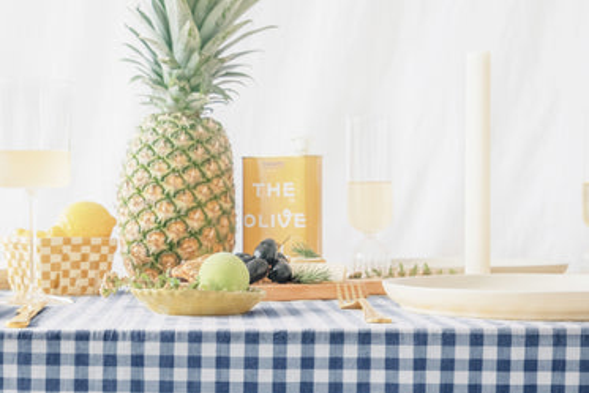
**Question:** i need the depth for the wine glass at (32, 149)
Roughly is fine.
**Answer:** 164cm

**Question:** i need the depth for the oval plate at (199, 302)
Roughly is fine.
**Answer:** 148cm

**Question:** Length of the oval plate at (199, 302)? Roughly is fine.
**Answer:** 12cm

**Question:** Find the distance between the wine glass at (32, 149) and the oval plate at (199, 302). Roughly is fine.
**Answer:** 29cm

